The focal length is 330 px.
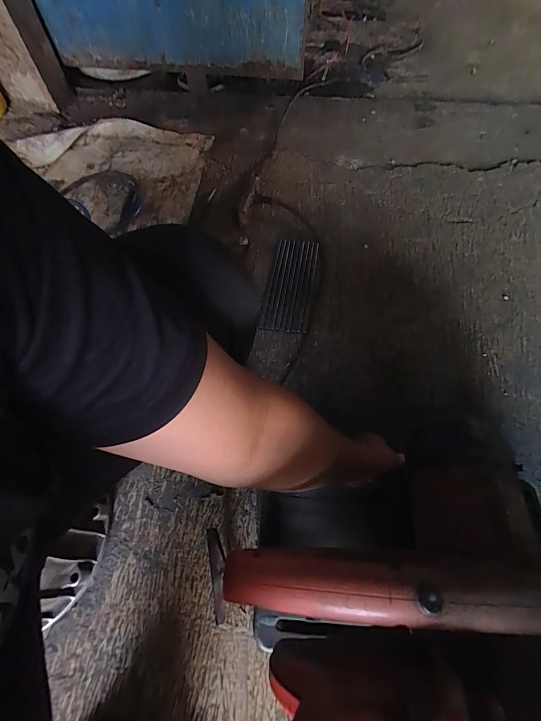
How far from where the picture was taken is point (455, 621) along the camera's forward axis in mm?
203

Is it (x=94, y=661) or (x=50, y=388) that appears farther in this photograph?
(x=94, y=661)

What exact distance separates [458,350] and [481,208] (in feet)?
1.46

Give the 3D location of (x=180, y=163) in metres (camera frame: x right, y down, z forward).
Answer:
(-0.279, -0.612, 1.030)

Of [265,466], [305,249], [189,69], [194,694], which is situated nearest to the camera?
[265,466]

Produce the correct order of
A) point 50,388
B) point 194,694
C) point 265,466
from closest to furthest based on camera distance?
point 50,388 → point 265,466 → point 194,694

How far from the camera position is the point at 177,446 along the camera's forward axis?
0.758 feet

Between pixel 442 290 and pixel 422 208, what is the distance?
0.26 m

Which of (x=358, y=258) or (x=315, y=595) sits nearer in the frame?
(x=315, y=595)

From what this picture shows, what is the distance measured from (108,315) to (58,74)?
5.158 feet

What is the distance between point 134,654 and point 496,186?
4.370ft

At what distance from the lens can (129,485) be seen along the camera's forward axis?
0.63 metres

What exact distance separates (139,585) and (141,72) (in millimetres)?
1611

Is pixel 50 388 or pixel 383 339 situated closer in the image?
pixel 50 388

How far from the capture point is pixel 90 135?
3.584 ft

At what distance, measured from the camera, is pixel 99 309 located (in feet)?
0.55

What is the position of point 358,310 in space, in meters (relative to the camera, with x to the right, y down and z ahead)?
(0.204, -0.116, 0.769)

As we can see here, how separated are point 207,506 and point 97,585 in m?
0.21

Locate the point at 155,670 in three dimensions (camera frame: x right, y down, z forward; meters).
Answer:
(-0.176, 0.473, 0.504)

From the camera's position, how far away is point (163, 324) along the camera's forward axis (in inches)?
7.97

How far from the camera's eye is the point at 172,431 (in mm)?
221

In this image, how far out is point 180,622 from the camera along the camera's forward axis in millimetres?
528

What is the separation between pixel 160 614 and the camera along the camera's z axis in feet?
1.75
